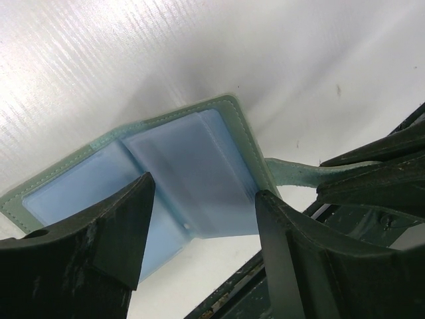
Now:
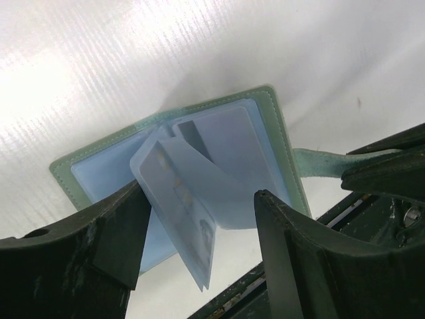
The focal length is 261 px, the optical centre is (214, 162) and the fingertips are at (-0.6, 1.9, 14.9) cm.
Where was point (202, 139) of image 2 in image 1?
[164, 156]
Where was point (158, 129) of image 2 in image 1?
[117, 148]
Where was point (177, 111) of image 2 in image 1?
[136, 125]
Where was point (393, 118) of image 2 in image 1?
[375, 103]
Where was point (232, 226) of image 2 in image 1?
[209, 235]
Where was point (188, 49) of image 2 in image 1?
[145, 47]
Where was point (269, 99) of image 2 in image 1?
[233, 108]
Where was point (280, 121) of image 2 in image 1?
[247, 132]
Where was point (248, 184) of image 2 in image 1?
[221, 195]
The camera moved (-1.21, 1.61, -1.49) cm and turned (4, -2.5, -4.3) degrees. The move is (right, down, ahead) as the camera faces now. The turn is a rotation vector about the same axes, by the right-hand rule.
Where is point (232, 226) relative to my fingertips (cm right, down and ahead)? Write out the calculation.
In image 1: (209, 235)
Lens distortion: small
Without the rotation = (209, 235) rotated by (-4, 2.5, 4.3) degrees = (214, 255)
Disparity in y = 255 − 226 = 29 px
Pixels from centre = 255 − 162 = 93 px
Depth = (focal length × move down − pixels from centre × move ahead) / disparity = (261 × 1.61 − 93 × (-1.49)) / 29 = (420.21 − (-138.57)) / 29 = 558.78 / 29 = 19.3 cm
Right of the camera = (x − centre x) × depth / focal length = (232 − 214) × 19.3 / 261 = 1.3 cm
Down from the camera = (y − centre y) × depth / focal length = (226 − 162) × 19.3 / 261 = 4.7 cm
Offset = (right, down, depth) − fingertips = (1.3, 4.7, 19.3) − (-0.6, 1.9, 14.9) = (1.9, 2.8, 4.4) cm
Would the fingertips close on that exact spot? no
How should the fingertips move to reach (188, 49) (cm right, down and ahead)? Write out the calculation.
In image 1: (145, 47)
Lens distortion: small
Without the rotation = (145, 47) rotated by (-4, 2.5, 4.3) degrees = (167, 65)
Disparity in x = 167 − 188 = -21 px
Pixels from centre = 167 − 214 = -47 px
Depth = (focal length × move right − pixels from centre × move ahead) / disparity = (261 × (-1.21) − (-47) × (-1.49)) / (-21) = (-315.81 − 70.03) / (-21) = -385.84 / (-21) = 18.4 cm
Right of the camera = (x − centre x) × depth / focal length = (188 − 214) × 18.4 / 261 = -1.8 cm
Down from the camera = (y − centre y) × depth / focal length = (49 − 162) × 18.4 / 261 = -8.0 cm
Offset = (right, down, depth) − fingertips = (-1.8, -8.0, 18.4) − (-0.6, 1.9, 14.9) = (-1.2, -9.9, 3.5) cm
Would the fingertips close on that exact spot? no
